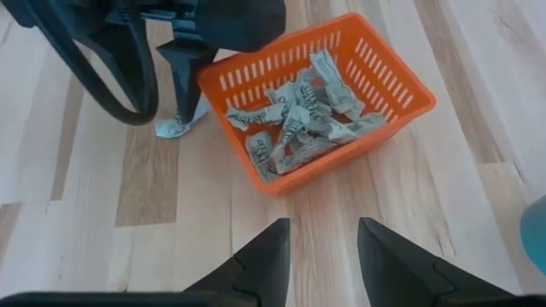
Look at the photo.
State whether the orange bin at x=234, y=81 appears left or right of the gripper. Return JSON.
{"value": "left"}
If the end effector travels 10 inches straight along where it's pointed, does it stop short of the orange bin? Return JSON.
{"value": false}
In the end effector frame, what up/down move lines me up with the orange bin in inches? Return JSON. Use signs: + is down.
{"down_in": -1.5}
